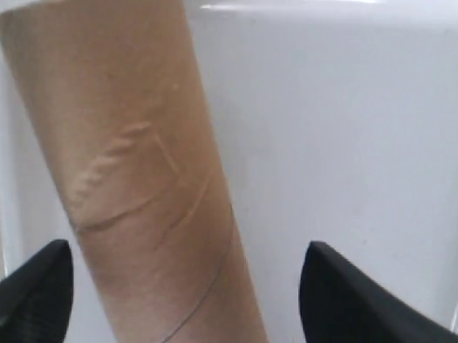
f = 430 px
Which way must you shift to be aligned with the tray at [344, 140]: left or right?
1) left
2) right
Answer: 2
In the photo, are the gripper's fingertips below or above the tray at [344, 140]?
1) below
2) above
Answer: 1
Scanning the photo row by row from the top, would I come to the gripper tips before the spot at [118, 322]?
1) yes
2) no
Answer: 1
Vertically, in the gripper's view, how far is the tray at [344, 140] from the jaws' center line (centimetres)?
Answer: Up by 1.9 cm
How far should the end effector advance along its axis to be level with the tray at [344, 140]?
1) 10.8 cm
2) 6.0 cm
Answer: 2
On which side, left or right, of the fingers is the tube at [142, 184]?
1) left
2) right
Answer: 1
